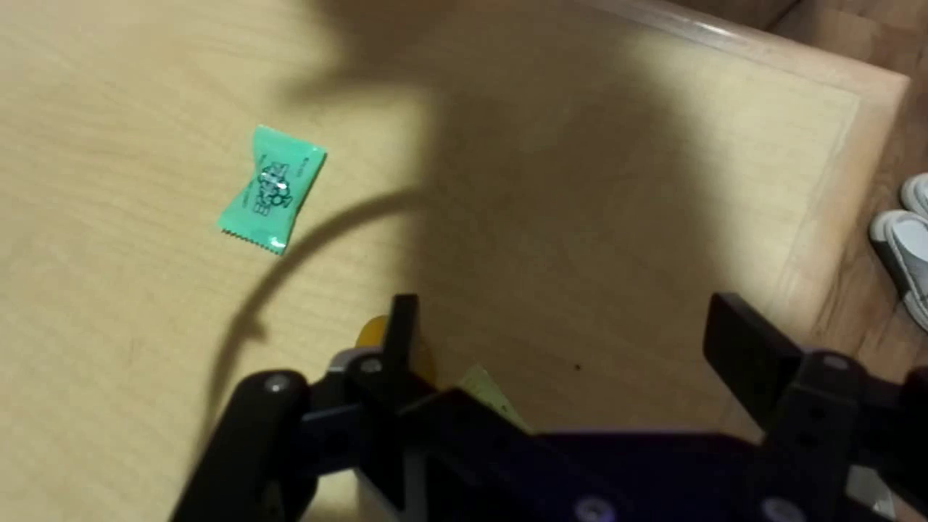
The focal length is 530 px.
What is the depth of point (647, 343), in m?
0.230
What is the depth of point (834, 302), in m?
0.958
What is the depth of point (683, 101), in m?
0.254
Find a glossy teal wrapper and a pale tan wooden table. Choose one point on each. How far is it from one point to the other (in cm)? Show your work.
Glossy teal wrapper: pixel (273, 190), depth ≈ 26.2 cm
Pale tan wooden table: pixel (87, 349), depth ≈ 26.8 cm
Offset across the image ≈ 12.5 cm
Depth offset = 26.8 - 26.2 = 0.6 cm
Total distance = sqrt(offset across the image^2 + depth offset^2) = sqrt(12.5^2 + 0.6^2) = 12.5 cm
